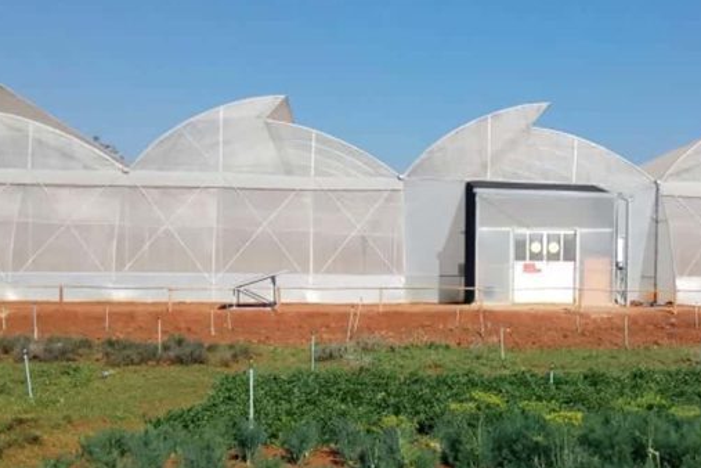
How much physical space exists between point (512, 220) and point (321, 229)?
7.11 meters

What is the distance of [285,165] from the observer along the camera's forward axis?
1493 inches

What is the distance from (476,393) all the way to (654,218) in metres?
25.9

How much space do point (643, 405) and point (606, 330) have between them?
52.7 feet

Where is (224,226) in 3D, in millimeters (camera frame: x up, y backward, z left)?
(235, -36848, 4517)

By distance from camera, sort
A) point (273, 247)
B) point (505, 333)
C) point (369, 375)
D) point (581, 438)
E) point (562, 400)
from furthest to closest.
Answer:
point (273, 247)
point (505, 333)
point (369, 375)
point (562, 400)
point (581, 438)

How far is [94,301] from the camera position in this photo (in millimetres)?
36079

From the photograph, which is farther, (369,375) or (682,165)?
(682,165)

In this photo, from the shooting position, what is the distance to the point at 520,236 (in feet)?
119

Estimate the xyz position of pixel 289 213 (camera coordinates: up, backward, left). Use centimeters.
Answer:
(71, -3715, 219)

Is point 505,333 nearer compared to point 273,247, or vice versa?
point 505,333

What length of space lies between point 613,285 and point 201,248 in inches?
610

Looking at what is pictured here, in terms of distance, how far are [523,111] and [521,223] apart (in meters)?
4.40

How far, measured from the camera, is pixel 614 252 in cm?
3690

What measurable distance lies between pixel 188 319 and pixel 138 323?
4.89ft

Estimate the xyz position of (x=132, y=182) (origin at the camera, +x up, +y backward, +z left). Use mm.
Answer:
(1831, -37449, 7871)

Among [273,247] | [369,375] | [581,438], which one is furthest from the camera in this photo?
[273,247]

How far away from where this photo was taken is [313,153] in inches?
1493

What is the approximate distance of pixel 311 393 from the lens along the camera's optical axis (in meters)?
17.3

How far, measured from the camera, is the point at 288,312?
32846 millimetres

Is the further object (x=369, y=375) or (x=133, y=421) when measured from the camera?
(x=369, y=375)

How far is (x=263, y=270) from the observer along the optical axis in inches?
1441

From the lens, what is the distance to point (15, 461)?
45.5 ft
